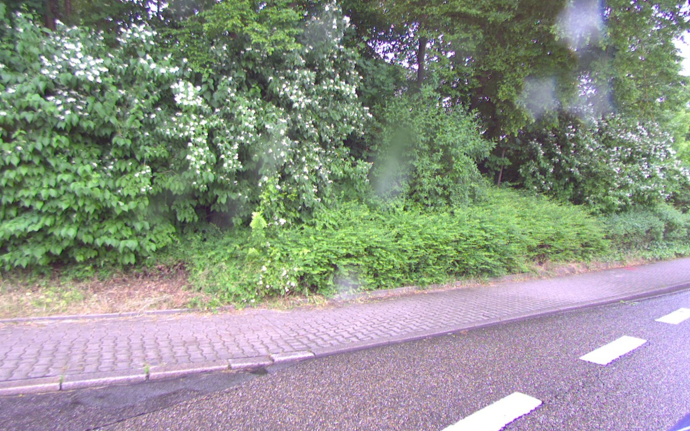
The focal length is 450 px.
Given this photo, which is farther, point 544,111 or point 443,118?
point 544,111

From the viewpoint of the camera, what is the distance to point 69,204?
18.6 ft

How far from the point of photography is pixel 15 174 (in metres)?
5.37

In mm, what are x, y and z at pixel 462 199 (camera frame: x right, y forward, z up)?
(2486, 9924, 327)

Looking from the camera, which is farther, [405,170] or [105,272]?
[405,170]

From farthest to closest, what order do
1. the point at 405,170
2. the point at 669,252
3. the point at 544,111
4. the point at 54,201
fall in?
the point at 669,252, the point at 544,111, the point at 405,170, the point at 54,201

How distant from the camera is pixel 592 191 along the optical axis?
13.2 m

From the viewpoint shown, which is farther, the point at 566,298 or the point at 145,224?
the point at 566,298

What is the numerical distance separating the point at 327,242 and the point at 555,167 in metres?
9.62

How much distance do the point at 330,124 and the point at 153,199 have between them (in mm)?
3327

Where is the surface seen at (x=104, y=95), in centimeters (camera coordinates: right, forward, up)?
(-332, 600, 159)

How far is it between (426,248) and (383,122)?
3504 millimetres

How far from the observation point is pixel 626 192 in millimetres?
13220

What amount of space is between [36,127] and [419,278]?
6455 mm

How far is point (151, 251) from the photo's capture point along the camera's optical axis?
6.51 meters

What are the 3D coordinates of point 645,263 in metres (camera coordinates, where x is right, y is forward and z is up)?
(8.05, 12.90, -1.24)

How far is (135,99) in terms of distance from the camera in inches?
236

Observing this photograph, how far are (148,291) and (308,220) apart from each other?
9.05ft

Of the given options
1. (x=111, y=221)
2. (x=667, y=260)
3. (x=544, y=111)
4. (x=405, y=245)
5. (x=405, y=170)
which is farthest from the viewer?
(x=667, y=260)

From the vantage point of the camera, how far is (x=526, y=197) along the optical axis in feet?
39.7

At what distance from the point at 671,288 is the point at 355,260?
6.72m

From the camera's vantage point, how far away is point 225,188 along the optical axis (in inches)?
270

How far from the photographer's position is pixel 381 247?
783 centimetres
